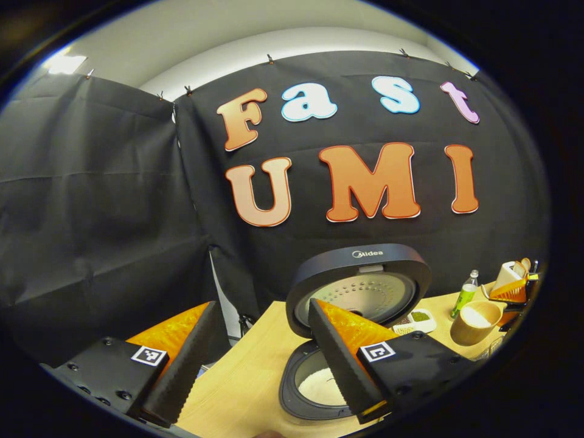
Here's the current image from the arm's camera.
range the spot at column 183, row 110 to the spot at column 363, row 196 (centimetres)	112.9
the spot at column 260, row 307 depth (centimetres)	109.5
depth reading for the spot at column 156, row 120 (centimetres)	71.6
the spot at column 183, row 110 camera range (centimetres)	87.3
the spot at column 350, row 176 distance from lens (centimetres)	67.7
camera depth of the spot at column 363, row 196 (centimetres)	67.5
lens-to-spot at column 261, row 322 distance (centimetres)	62.4
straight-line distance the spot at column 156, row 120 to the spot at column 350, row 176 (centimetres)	100.0
